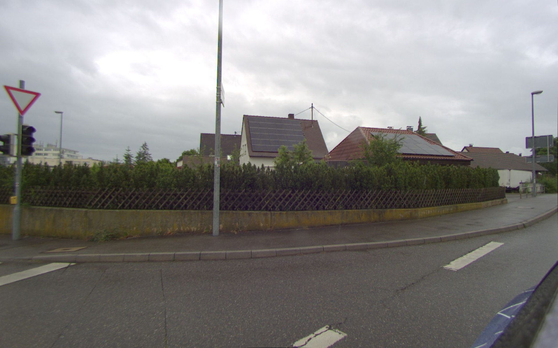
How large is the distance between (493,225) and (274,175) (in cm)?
627

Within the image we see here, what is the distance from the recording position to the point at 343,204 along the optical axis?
364 inches

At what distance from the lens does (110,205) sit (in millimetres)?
7895

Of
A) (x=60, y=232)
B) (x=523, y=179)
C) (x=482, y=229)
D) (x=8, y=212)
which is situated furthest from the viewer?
(x=523, y=179)

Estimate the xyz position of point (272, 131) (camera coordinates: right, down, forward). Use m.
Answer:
(-0.32, -4.24, 32.74)

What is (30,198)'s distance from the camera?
28.2 ft

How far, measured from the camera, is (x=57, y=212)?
26.5 ft

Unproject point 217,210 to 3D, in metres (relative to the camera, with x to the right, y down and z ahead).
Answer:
(-1.45, 0.95, 7.26)

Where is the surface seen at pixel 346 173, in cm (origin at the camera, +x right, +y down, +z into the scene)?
(219, 9, 887)

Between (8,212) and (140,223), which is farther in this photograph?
(8,212)

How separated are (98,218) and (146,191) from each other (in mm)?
1430

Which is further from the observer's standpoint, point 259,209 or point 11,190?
point 11,190

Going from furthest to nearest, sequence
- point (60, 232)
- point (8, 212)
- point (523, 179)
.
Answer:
point (523, 179)
point (8, 212)
point (60, 232)

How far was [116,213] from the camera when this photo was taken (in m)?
7.75

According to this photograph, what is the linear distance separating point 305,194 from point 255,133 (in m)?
24.5

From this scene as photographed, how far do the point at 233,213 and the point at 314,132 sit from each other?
1098 inches

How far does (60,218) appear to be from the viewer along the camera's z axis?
8040 millimetres

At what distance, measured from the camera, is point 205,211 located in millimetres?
7764

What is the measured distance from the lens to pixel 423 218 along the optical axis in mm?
9259

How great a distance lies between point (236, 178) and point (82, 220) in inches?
169

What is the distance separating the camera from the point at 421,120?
147ft

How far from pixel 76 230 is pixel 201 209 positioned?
3.47 meters
